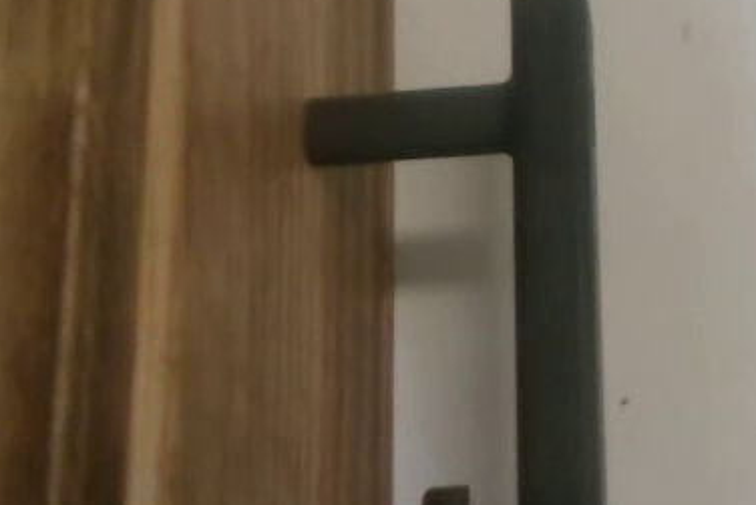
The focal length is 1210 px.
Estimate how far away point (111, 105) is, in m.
0.169
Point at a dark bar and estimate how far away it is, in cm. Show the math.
Pixel: (461, 121)
Endpoints: (306, 133), (504, 118)
Apparent span = √((504 − 306)² + (133 − 118)²) = 199 px
Actual span ≈ 3.9 cm
Distance from the camera = focal length × actual span ÷ apparent span = 1210 × 3.9 ÷ 199 = 23.7 cm
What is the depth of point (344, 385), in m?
0.250
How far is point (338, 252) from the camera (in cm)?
25.1
